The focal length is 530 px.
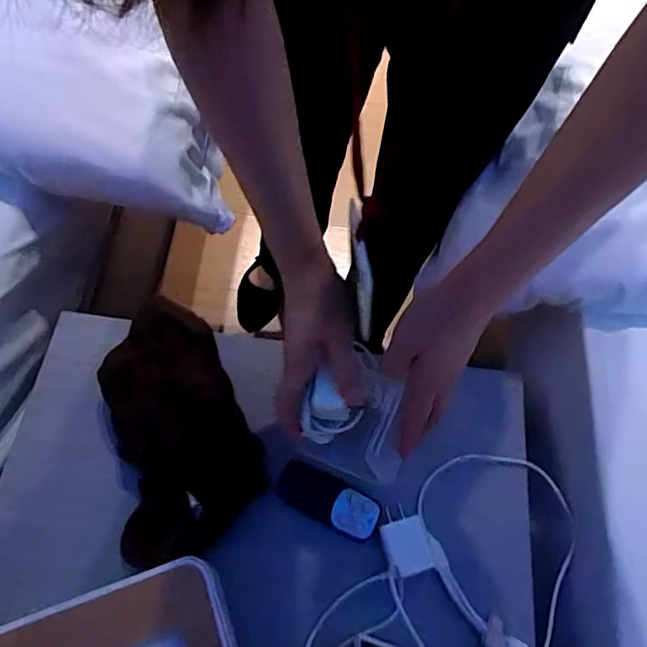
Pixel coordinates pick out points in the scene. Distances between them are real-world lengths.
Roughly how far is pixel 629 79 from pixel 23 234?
52.7 cm

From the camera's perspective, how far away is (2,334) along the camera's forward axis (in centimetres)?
51.0

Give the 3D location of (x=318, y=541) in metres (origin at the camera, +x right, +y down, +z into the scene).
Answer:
(-0.005, 0.197, 0.474)

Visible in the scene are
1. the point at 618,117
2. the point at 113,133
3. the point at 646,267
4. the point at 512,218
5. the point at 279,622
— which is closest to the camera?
the point at 618,117

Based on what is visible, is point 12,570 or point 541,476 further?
point 541,476

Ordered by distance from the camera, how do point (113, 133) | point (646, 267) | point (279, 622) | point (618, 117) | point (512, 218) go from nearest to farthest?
point (618, 117), point (512, 218), point (279, 622), point (646, 267), point (113, 133)

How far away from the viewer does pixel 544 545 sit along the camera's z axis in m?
0.49

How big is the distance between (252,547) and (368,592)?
110 millimetres

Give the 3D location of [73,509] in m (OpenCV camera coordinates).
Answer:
(-0.229, 0.171, 0.482)

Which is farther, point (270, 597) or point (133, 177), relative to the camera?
point (133, 177)

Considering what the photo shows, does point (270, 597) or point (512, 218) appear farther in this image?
point (270, 597)

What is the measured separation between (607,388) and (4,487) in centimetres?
57.1

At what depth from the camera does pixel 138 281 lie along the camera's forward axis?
3.535 ft

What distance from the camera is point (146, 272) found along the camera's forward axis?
1103mm

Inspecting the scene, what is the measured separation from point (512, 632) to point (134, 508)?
35.3 centimetres

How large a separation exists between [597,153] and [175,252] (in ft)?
3.22

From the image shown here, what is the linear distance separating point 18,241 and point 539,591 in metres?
0.59

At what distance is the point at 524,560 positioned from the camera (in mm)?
489

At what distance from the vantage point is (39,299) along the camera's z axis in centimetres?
59.2

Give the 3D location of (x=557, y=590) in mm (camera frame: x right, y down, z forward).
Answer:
(215, 245, 482)

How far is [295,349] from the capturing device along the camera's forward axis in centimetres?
41.3

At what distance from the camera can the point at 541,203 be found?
35.3 cm

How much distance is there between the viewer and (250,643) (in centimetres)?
43.1
